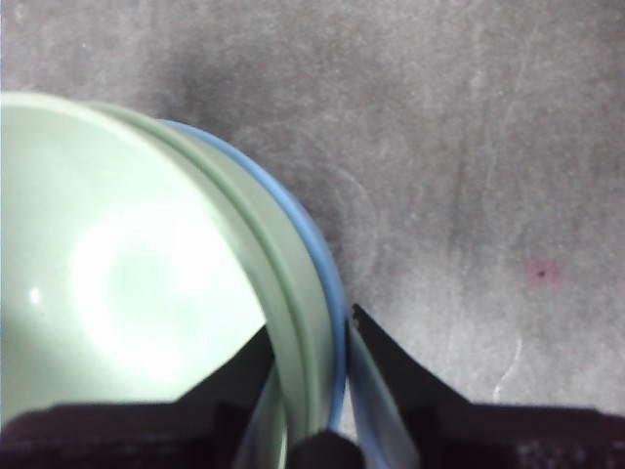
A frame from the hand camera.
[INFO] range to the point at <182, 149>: 10.5 cm
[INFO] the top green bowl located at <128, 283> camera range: 16.3 cm
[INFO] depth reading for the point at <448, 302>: 15.9 cm
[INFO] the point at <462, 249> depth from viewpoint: 15.7 cm
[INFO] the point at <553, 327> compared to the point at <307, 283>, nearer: the point at <307, 283>
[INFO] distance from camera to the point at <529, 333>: 15.1 cm
